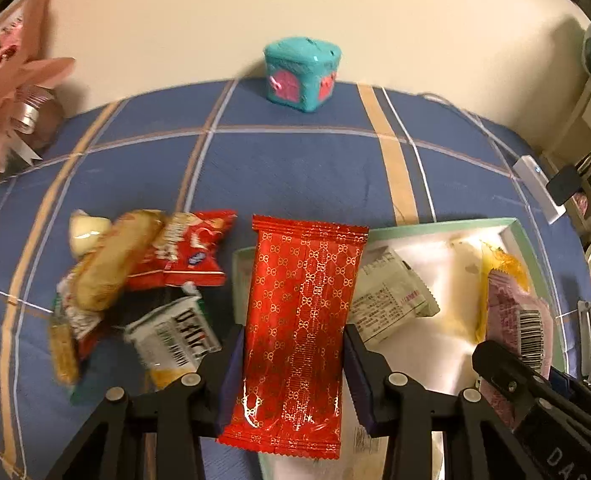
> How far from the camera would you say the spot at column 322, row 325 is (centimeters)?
10.6 centimeters
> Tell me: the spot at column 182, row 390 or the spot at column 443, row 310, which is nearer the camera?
The spot at column 182, row 390
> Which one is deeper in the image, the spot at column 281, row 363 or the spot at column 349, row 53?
The spot at column 349, row 53
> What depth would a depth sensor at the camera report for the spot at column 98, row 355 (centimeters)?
15.0 centimeters
